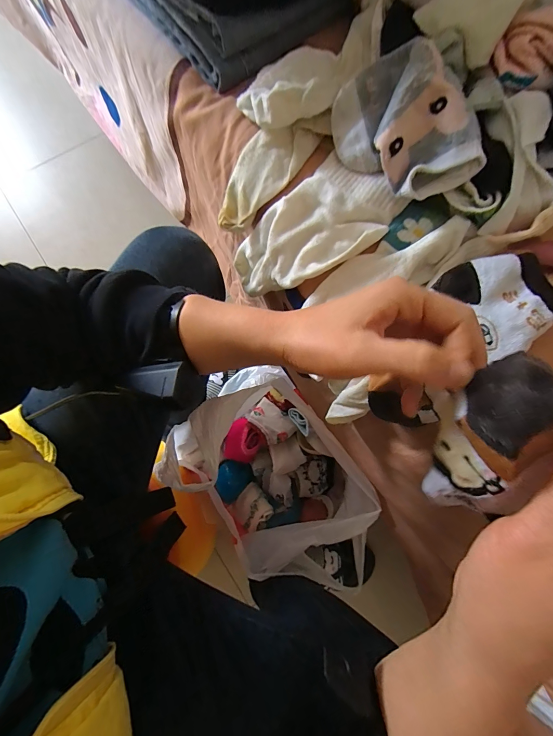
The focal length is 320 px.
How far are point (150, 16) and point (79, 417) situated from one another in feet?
1.459

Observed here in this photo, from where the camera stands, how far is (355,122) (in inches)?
10.80

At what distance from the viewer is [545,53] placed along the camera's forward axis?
0.222 meters

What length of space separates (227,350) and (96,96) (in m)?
0.662

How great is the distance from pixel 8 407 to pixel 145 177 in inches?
19.74

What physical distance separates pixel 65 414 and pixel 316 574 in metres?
0.418

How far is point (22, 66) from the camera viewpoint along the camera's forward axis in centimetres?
91.6

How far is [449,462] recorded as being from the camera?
189 millimetres

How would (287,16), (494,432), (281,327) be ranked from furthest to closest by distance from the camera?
(287,16), (281,327), (494,432)

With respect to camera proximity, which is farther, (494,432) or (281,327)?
(281,327)

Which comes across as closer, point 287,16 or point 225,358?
point 225,358

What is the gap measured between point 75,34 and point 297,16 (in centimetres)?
38.6

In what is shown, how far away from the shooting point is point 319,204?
29.0 cm

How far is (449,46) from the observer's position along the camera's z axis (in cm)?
24.2

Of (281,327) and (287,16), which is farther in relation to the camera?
(287,16)

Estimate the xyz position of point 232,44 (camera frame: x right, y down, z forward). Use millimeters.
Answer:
(-41, -303, 300)

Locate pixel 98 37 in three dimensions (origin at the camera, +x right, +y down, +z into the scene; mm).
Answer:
(-222, -413, 400)

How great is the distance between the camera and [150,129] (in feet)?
1.435

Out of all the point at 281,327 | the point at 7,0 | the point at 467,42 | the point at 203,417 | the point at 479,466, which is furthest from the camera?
the point at 7,0

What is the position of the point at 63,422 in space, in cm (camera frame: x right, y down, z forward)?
(-23.9, 6.1, 36.0)

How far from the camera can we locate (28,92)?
39.44 inches

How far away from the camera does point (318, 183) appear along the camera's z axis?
286 millimetres

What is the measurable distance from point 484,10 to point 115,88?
483mm
